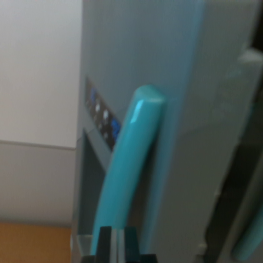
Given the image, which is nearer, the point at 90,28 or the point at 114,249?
the point at 114,249

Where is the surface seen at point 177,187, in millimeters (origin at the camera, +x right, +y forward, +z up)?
(26, 188, -31)

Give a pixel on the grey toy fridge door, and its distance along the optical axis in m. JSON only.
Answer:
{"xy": [161, 82], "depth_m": 0.174}

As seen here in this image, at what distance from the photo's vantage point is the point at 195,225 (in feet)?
0.706

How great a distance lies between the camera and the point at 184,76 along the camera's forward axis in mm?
154

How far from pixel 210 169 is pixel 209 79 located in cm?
5.7

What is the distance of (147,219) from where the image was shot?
201 mm

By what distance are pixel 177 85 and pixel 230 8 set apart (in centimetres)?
3.9

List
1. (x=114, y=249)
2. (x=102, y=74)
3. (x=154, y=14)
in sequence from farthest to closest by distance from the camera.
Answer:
(x=102, y=74) > (x=154, y=14) > (x=114, y=249)

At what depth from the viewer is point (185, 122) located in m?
0.164

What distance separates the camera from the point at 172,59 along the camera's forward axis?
6.41 inches

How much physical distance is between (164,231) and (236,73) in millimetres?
104

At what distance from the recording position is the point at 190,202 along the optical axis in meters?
0.200

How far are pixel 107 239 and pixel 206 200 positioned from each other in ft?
0.288

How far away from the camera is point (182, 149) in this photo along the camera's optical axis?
174mm

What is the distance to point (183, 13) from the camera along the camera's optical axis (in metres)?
0.152

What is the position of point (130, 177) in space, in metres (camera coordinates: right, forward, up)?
(-0.001, 0.191, -0.027)

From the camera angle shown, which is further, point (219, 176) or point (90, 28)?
point (90, 28)
